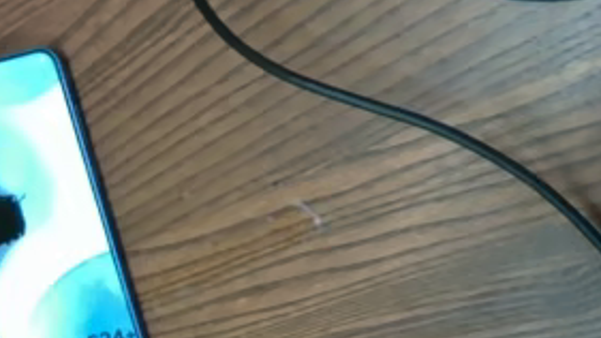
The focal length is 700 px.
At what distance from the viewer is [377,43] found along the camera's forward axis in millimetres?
283

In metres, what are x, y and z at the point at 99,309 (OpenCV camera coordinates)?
(-0.099, 0.071, 0.360)

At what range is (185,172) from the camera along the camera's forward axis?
33.4cm

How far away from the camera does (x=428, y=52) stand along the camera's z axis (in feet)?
0.90

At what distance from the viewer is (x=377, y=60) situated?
28.4 cm

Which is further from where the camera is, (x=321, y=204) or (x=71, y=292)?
(x=71, y=292)

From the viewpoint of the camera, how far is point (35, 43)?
1.187 feet

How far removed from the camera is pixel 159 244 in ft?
1.14

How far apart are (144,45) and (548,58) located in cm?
18.1

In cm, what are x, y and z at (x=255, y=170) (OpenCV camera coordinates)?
(-1.9, 0.1, 31.7)

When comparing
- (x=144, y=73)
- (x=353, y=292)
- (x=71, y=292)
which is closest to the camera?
(x=353, y=292)

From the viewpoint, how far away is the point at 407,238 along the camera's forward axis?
0.29 meters

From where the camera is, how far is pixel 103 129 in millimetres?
351

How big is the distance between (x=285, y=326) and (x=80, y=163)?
12.6 cm

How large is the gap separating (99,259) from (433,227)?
0.17 metres

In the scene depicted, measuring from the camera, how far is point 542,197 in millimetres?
262

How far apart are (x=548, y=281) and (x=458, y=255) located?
3.8 centimetres

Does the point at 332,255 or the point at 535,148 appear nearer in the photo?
the point at 535,148

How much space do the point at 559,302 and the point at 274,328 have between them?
13.2cm

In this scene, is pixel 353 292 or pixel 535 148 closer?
pixel 535 148

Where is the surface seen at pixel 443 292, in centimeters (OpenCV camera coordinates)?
(6.1, 5.2, 28.5)

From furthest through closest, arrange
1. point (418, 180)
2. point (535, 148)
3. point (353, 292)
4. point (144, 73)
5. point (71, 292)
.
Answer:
1. point (71, 292)
2. point (144, 73)
3. point (353, 292)
4. point (418, 180)
5. point (535, 148)
